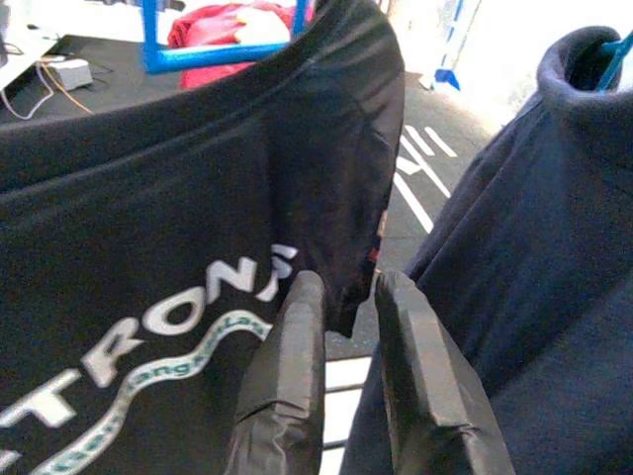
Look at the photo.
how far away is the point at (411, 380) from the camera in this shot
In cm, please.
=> ~6.7 cm
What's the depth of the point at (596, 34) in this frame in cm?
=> ~20.6 cm
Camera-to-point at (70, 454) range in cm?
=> ~22.1 cm
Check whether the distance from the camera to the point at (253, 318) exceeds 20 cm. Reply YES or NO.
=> YES
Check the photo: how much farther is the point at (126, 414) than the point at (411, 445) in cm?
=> ~18.3 cm
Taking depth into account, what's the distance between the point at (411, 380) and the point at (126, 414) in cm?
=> ~24.2 cm
